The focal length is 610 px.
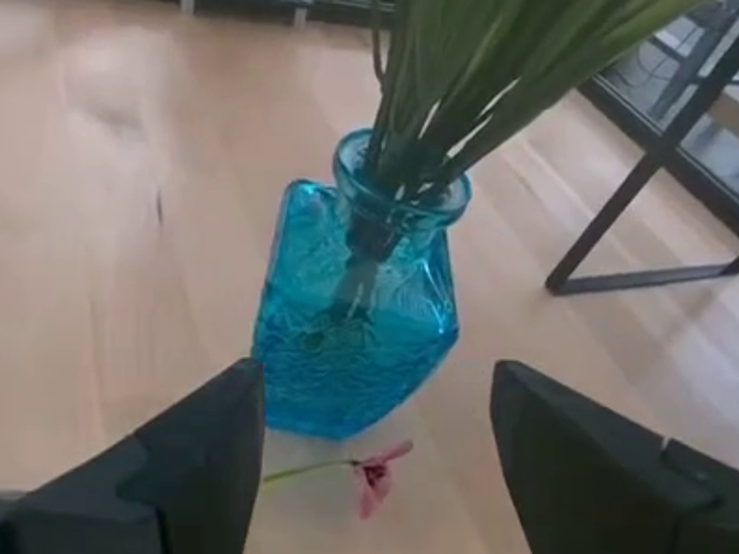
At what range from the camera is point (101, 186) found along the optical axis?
0.332 meters

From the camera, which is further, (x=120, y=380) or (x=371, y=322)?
(x=120, y=380)

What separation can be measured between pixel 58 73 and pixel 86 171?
11.0 centimetres

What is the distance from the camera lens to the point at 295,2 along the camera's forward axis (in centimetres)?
56.5

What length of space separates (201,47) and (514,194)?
0.276 m

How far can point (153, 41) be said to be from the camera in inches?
18.49

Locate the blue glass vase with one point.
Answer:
(354,305)

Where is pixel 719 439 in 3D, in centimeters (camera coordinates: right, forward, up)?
(19.3, 34.5, -9.0)

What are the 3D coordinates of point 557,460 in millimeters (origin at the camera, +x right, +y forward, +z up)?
(25, 84, -25)

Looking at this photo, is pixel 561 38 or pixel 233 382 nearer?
pixel 233 382

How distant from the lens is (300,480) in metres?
0.244

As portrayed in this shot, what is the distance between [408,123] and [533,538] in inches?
4.51

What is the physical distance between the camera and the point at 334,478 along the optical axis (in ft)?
0.819

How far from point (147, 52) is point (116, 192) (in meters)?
0.177

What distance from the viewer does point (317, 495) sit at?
0.241 m

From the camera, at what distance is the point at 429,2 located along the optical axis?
0.153m

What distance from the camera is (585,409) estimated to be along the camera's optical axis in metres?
0.087

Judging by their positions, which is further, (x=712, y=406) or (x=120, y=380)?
(x=712, y=406)
